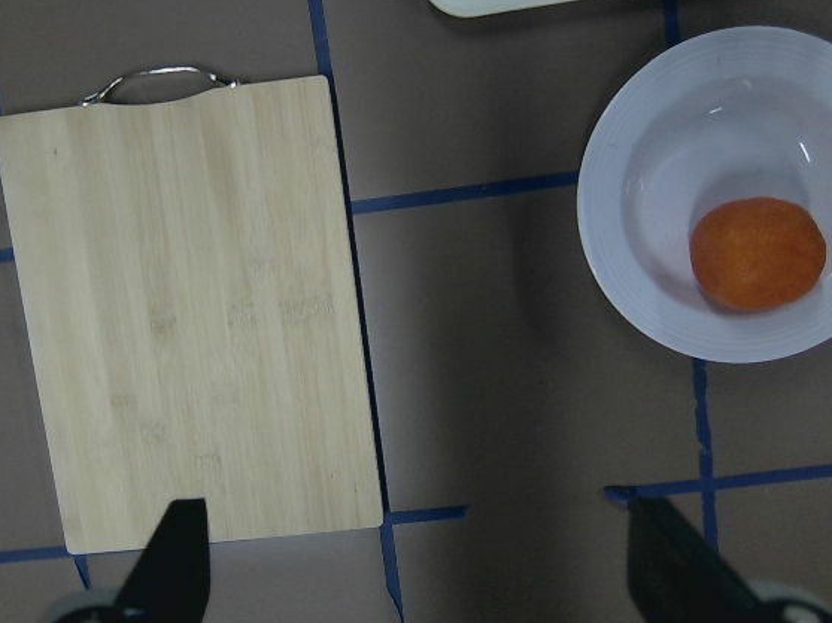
the white plate at pixel (723, 119) lateral position vs fingertips (mm; use signs: + is right):
237
the orange at pixel (758, 249) lateral position vs fingertips (mm; count right as positive):
236
depth at the orange at pixel (758, 249) (mm):
429
approach-axis distance from the fingertips to the white plate at pixel (723, 119) (mm):
325
